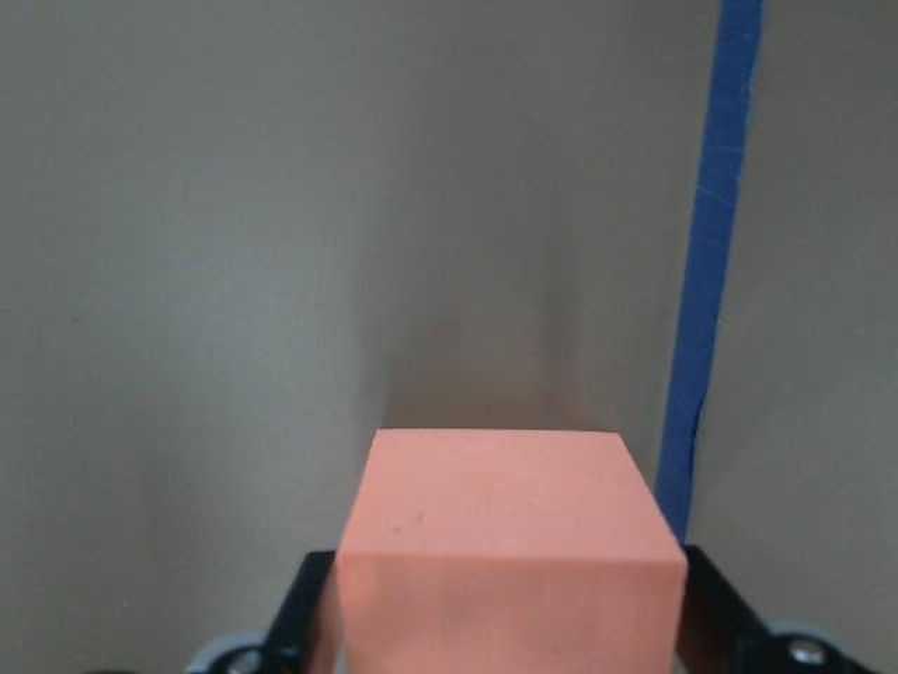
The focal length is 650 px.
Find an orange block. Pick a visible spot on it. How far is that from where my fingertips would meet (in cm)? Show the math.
Where the fingertips would meet: pixel (500, 574), depth ≈ 16.0 cm
Orange block: pixel (500, 551), depth ≈ 11.2 cm
Forward = object depth − fingertip depth = 11.2 − 16.0 = -4.8 cm
Right of the fingertips ≈ -0.4 cm
Down from the fingertips ≈ -2.1 cm
Total distance = √(forward² + right² + down²) = √((-4.8)² + (-0.4)² + (-2.1)²) = 5.3 cm
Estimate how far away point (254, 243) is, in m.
0.161
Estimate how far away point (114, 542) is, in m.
0.182
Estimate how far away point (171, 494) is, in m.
0.178
